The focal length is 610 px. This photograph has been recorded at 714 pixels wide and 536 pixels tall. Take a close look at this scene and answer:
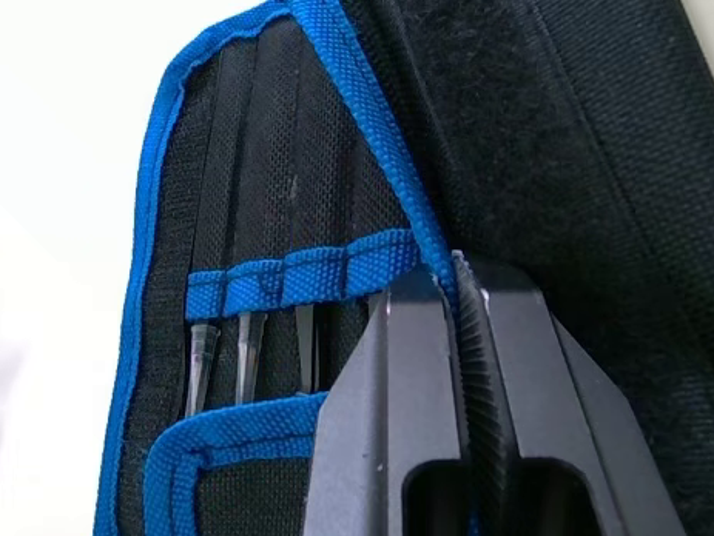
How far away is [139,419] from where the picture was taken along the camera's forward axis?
13.5 cm

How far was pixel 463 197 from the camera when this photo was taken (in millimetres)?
100

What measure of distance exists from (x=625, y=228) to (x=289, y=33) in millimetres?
88

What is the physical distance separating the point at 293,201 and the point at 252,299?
21 millimetres

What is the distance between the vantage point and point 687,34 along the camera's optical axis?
8.8 cm

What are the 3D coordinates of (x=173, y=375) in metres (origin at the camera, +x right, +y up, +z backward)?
(-0.039, -0.023, -0.133)

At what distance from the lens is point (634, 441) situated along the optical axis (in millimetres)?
62

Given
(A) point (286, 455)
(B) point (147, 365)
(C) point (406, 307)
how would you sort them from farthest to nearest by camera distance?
(B) point (147, 365), (A) point (286, 455), (C) point (406, 307)

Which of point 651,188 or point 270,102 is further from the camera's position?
point 270,102

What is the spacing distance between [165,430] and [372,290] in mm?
53

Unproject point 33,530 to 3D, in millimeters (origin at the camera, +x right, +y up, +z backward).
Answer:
(-90, -73, -175)

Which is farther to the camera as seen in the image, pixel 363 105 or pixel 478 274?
pixel 363 105

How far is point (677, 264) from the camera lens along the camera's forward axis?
0.081m

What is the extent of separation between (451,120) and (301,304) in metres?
0.043

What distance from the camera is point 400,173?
10.3 centimetres

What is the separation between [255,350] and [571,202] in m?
0.065

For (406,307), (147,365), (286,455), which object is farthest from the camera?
(147,365)

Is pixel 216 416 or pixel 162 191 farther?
pixel 162 191

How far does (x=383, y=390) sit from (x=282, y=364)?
0.162 feet

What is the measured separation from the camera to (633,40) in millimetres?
89

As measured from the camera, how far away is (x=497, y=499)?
0.204 ft

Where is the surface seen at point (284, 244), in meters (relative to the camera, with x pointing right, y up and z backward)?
(-0.014, 0.005, -0.120)

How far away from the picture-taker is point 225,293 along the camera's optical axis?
12.8cm
